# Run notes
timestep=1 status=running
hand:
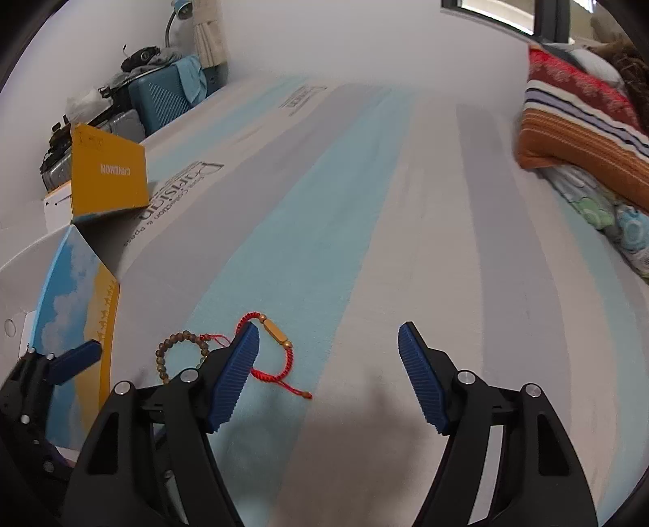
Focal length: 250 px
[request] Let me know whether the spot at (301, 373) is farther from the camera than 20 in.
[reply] no
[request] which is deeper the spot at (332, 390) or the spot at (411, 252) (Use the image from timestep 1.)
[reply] the spot at (411, 252)
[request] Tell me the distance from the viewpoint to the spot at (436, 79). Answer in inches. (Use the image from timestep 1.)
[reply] 27.8 in
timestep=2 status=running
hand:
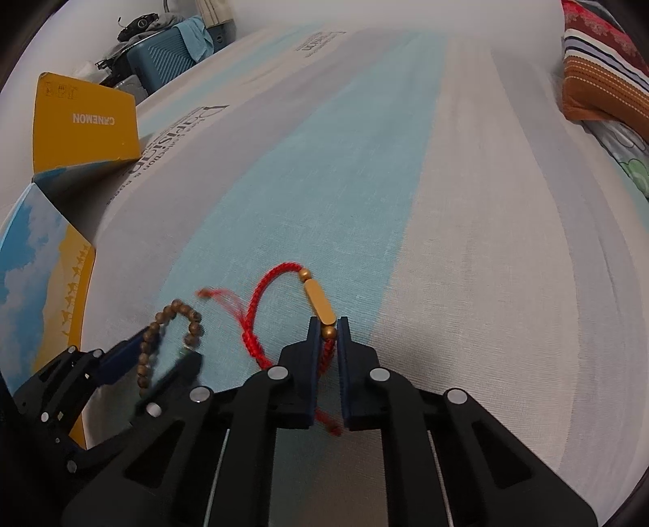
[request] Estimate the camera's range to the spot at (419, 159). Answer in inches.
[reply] 8.1 in
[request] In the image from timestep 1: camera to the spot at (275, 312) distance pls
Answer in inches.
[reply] 9.3 in
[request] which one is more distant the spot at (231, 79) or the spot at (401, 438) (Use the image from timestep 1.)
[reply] the spot at (231, 79)
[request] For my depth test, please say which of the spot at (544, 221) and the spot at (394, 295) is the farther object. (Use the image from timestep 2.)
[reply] the spot at (544, 221)
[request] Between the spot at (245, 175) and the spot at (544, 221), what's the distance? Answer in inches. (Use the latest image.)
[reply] 10.8 in
